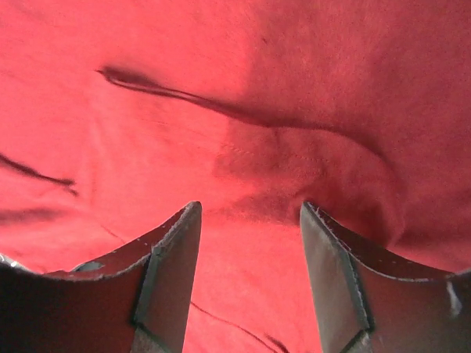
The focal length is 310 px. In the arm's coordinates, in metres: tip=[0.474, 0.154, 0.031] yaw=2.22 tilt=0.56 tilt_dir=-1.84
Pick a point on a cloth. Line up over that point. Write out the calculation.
Cloth: at (368, 77)
Going straight down, the gripper lands at: (263, 189)
Gap right in the image ≈ 0.046 m
Gap up in the image ≈ 0.062 m
Image right, in the arm's axes = (cos(yaw), sin(yaw)) = (cos(2.22), sin(2.22)) = (-0.605, 0.797)
Image up, in the arm's axes = (-sin(yaw), cos(yaw)) = (-0.797, -0.605)
Move = gap right · image right + gap up · image up = 0.046 · (-0.605, 0.797) + 0.062 · (-0.797, -0.605) = (-0.077, -0.001) m
Goal = tip + move = (0.474, 0.154) + (-0.077, -0.001) = (0.397, 0.153) m
Length of the move = √((-0.077)² + (-0.001)²) = 0.077 m
Lined up before the move (within 0.02 m)? 0.077 ≥ 0.02, so no
